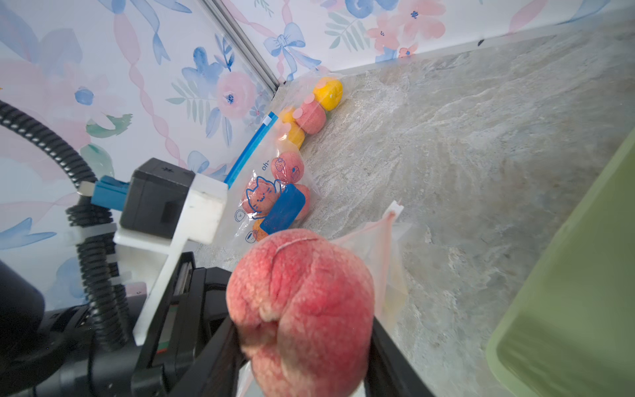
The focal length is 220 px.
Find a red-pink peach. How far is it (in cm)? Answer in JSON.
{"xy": [303, 296], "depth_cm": 8.2}
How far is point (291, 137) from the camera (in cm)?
47.2
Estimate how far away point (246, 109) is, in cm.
71.3
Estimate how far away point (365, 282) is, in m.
0.087
